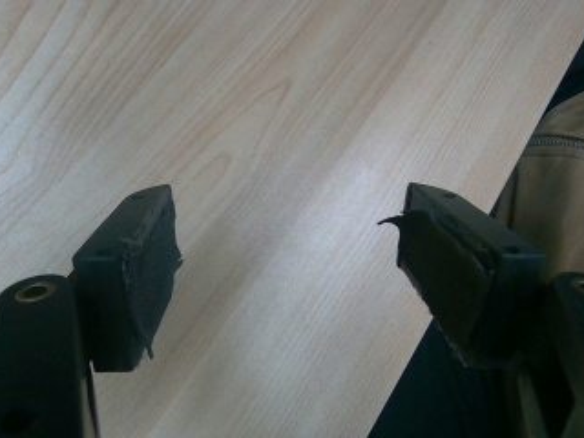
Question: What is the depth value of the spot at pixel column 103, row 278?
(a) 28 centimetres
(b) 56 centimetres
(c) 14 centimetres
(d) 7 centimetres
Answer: d

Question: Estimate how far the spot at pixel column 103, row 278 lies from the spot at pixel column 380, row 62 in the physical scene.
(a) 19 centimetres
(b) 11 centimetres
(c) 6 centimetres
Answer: a

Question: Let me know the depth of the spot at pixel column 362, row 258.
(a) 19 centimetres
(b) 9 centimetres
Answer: a

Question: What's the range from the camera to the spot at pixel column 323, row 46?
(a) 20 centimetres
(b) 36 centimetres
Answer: a

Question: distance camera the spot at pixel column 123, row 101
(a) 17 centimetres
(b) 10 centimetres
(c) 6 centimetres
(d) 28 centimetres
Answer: a

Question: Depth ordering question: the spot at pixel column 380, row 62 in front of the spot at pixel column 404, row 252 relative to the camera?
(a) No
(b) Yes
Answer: a

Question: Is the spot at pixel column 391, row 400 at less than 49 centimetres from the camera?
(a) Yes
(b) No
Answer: a

